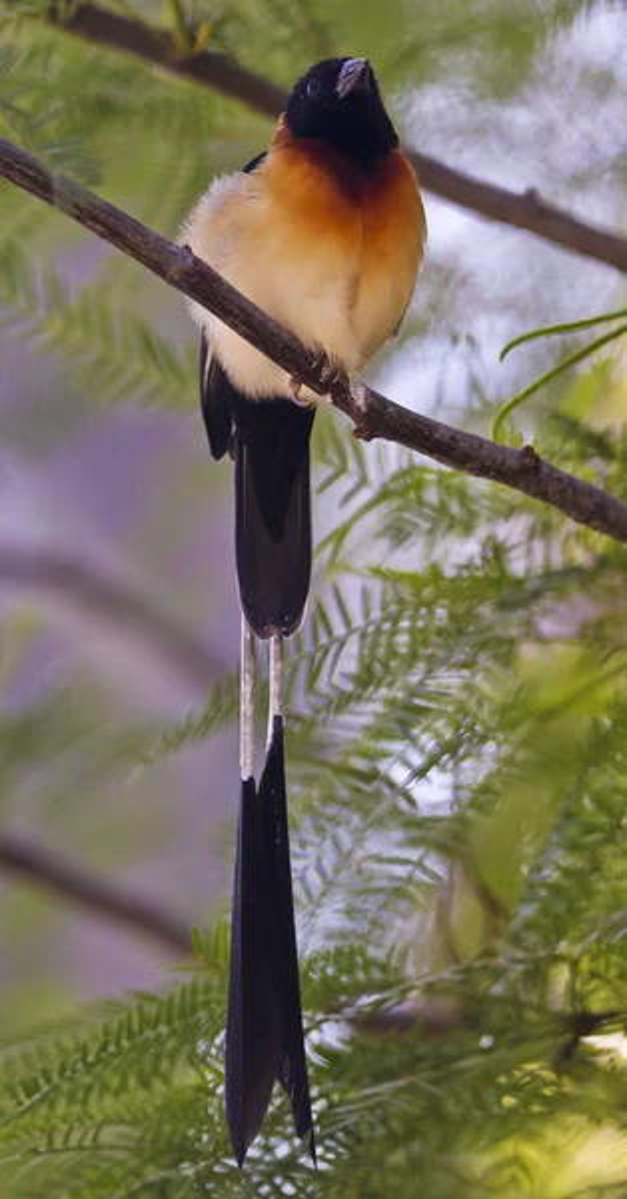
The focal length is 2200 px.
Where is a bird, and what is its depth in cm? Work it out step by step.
Position in the image: (262, 418)
Endpoints: (238, 1162), (326, 58)
Span in the image = sqrt((326 - 238)**2 + (1162 - 58)**2) = 1108 px
True span ~ 28.0 cm
Depth = focal length * true span / span in the image = 2200 * 28.0 / 1108 = 55.6 cm
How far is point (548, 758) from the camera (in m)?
0.472
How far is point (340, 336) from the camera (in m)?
0.559
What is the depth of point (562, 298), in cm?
59.5
